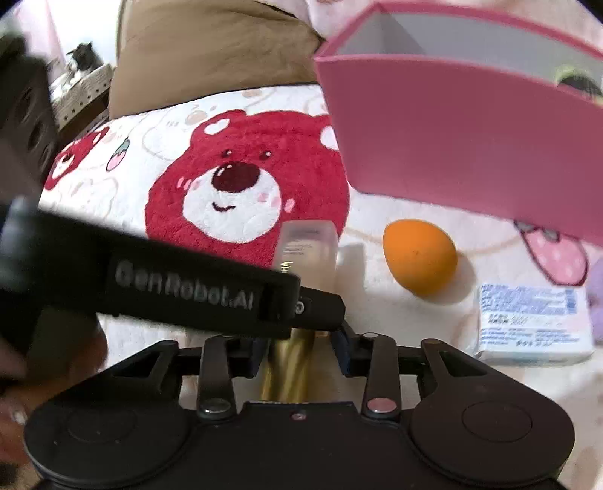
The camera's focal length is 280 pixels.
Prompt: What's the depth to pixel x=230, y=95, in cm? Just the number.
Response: 35.6

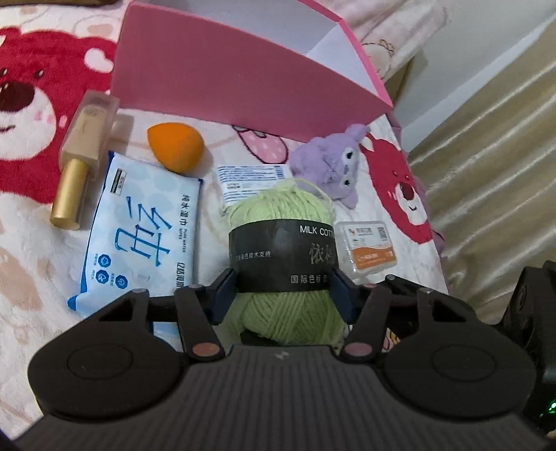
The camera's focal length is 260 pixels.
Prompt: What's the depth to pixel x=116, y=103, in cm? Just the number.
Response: 16.6

